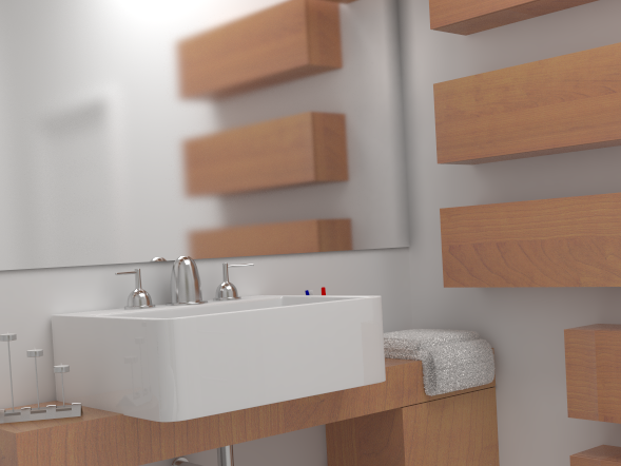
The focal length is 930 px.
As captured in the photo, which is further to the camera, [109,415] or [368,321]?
[368,321]

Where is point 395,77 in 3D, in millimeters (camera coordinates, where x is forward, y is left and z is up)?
(3190, -291, 527)

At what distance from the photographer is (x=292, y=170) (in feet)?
9.49

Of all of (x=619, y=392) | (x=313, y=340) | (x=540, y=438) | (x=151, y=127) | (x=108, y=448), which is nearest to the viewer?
(x=108, y=448)

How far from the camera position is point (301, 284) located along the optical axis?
2.90 meters

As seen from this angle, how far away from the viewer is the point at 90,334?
222 cm

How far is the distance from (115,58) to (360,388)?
110 cm

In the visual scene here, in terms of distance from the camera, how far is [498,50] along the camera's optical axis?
113 inches

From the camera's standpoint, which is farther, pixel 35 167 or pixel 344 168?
pixel 344 168

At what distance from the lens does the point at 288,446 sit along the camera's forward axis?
2.84m

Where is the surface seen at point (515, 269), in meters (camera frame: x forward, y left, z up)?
(2.64, -0.59, -0.10)

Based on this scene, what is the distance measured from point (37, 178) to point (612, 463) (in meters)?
1.65

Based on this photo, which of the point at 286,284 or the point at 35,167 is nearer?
the point at 35,167

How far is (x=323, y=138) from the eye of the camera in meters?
2.97

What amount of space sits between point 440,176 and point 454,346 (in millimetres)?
602

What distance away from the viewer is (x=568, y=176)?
8.80ft

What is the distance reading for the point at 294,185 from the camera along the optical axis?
2.89 metres

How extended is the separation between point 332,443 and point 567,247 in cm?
97

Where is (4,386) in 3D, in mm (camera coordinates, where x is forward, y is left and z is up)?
(2316, 738, -373)

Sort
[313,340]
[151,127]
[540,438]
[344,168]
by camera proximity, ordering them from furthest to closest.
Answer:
[344,168] > [540,438] > [151,127] > [313,340]

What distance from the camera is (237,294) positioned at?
264cm

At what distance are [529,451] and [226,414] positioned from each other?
1.06 metres

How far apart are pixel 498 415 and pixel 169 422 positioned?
1.18 meters
